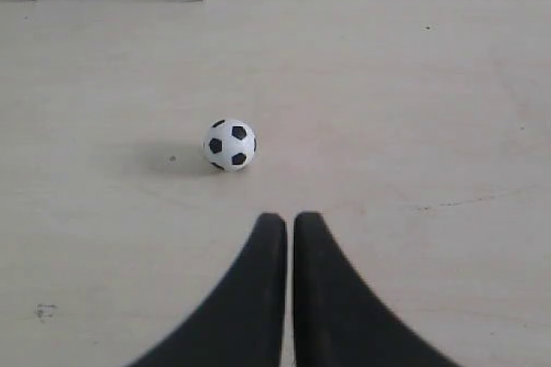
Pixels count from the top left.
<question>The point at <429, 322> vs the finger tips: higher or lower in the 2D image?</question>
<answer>In the 2D image, the point at <429, 322> appears lower than the finger tips.</answer>
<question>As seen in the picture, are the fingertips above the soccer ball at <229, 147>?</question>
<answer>No.</answer>
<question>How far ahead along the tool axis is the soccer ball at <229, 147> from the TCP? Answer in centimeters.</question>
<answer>Roughly 22.2 centimeters.</answer>
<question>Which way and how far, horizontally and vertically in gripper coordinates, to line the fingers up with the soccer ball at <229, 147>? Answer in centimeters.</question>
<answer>Move the gripper 4.0 centimeters to the left and 7.7 centimeters down.</answer>
